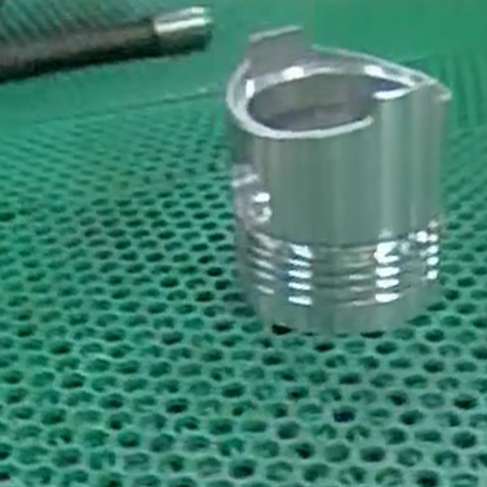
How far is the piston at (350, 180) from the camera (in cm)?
39.6
